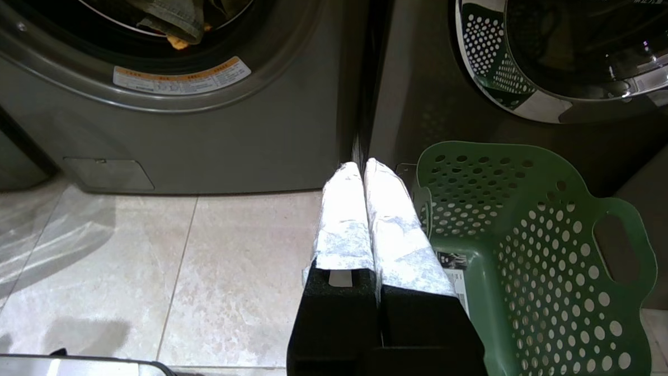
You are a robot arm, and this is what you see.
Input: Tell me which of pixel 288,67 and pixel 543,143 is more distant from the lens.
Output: pixel 543,143
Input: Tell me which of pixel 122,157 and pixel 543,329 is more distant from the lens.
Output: pixel 122,157
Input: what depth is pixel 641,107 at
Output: 23.8 inches
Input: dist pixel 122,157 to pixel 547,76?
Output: 32.6 inches
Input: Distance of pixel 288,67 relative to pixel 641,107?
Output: 23.8 inches
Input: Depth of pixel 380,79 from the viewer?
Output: 25.0 inches
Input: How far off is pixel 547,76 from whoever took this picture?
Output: 22.6 inches
